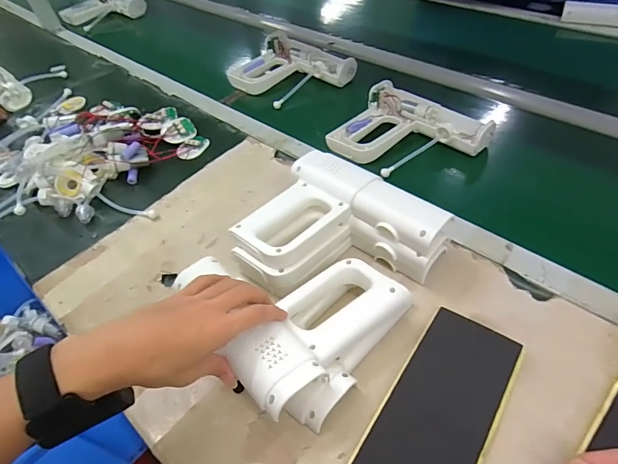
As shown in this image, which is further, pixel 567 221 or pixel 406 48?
pixel 406 48

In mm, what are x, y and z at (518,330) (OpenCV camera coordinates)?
(227, 107, 425)

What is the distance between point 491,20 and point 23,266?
118.4 cm

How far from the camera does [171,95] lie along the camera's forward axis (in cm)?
83.9

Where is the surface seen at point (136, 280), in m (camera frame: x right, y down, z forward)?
(-0.230, 0.065, 0.537)

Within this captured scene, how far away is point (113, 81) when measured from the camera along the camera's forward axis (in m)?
0.905

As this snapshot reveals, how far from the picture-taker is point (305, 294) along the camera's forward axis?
0.438 meters

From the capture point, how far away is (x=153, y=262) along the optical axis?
56.4 cm

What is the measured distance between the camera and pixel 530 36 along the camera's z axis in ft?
3.195

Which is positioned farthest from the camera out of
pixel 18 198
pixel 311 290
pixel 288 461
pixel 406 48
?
pixel 406 48

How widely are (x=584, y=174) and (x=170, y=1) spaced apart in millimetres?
1374

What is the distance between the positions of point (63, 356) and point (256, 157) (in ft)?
1.500

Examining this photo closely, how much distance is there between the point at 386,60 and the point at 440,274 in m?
0.601

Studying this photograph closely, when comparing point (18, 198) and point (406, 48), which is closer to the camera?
point (18, 198)

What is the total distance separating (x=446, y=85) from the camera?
862 millimetres

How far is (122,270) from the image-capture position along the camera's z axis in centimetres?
55.0

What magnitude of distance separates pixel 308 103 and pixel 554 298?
562 millimetres

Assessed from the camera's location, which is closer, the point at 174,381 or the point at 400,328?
the point at 174,381

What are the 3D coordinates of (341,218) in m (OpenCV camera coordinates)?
(0.041, -0.018, 0.496)

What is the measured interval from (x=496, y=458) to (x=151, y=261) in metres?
0.471

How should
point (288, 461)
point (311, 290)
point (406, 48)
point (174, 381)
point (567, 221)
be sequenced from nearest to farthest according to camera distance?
1. point (174, 381)
2. point (288, 461)
3. point (311, 290)
4. point (567, 221)
5. point (406, 48)

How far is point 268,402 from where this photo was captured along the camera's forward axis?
1.131 ft

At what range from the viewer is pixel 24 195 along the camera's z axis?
630 millimetres
